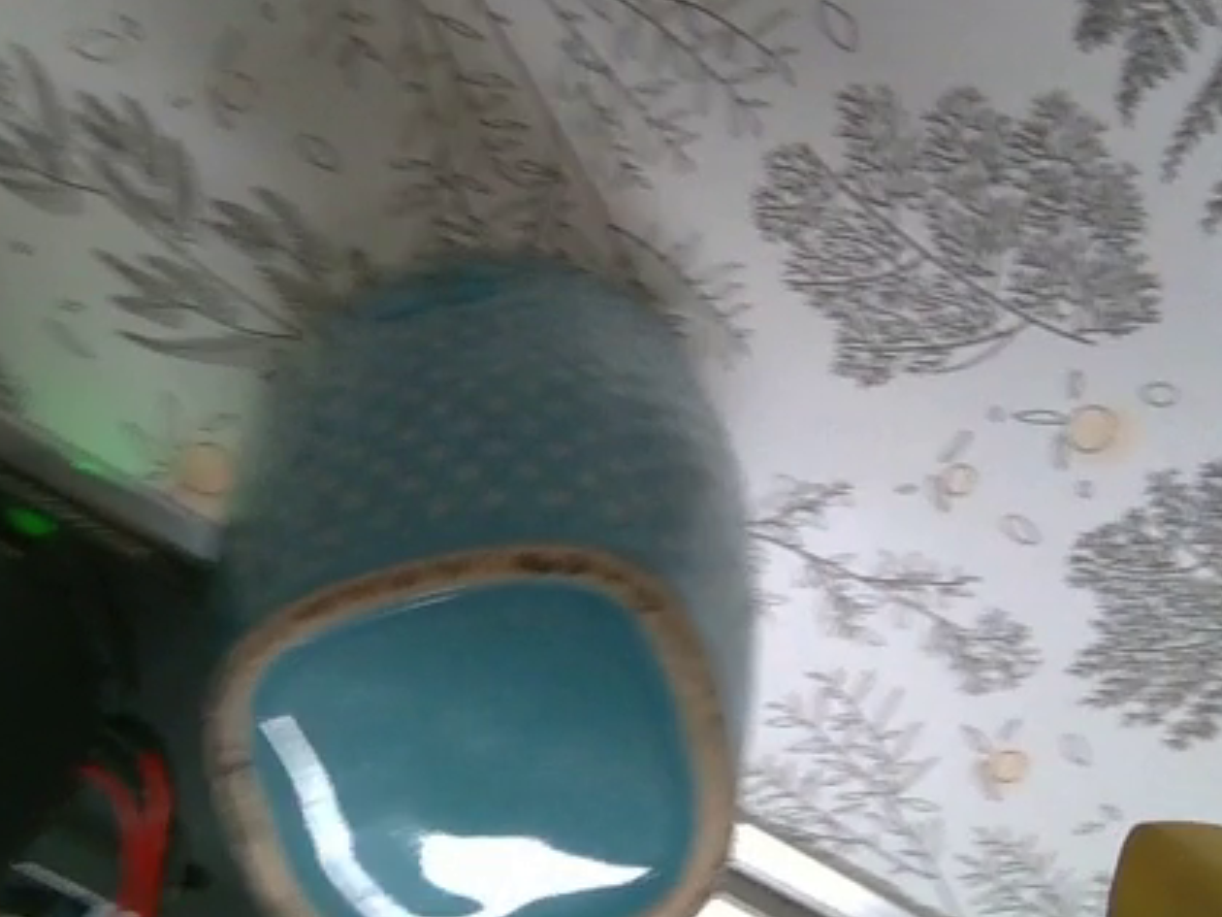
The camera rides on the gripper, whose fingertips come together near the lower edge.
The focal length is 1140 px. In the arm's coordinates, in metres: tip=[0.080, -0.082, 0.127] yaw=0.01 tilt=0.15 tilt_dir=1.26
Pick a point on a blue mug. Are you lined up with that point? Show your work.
Blue mug: pixel (475, 726)
Where the gripper would land: (534, 770)
Offset right in the picture ≈ -0.006 m
Offset up in the picture ≈ 0.006 m
Picture right, in the arm's axes = (cos(yaw), sin(yaw)) = (cos(0.01), sin(0.01)) = (1.000, 0.010)
Picture up, in the arm's axes = (-sin(yaw), cos(yaw)) = (-0.010, 1.000)
Move = offset right * picture right + offset up * picture up = -0.006 * (1.000, 0.010) + 0.006 * (-0.010, 1.000) = (-0.006, 0.006) m
Goal = tip + move = (0.080, -0.082) + (-0.006, 0.006) = (0.074, -0.076) m
Distance to move = sqrt((-0.006)^2 + 0.006^2) = 0.008 m
Lined up (within 0.02 m)? 0.008 < 0.02, so yes
